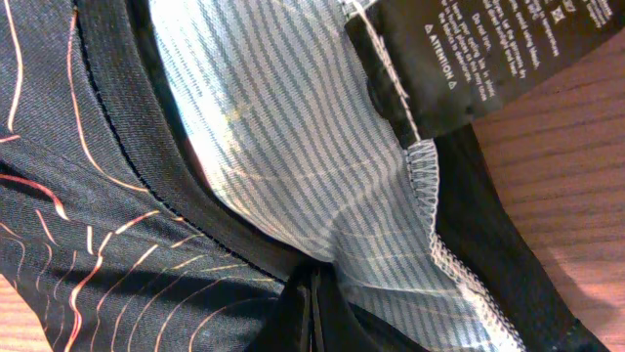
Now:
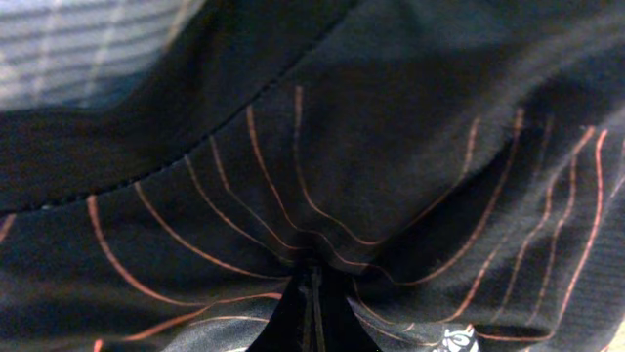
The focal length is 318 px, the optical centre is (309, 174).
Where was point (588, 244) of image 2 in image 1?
out of view
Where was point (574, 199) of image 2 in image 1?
out of view
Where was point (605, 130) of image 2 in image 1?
out of view
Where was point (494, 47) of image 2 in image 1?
out of view
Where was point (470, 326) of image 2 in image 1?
out of view
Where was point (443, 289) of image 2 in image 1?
out of view
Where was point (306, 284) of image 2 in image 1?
on the gripper
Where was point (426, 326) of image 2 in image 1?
out of view
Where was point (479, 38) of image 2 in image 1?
out of view
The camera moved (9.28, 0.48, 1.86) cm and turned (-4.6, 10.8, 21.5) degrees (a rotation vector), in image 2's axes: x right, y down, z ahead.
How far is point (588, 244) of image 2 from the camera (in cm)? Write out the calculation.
In image 1: out of view, so can't triangulate
Estimated depth ≈ 9.5 cm
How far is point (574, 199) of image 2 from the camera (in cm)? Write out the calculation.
In image 1: out of view, so can't triangulate
Estimated depth ≈ 8.9 cm
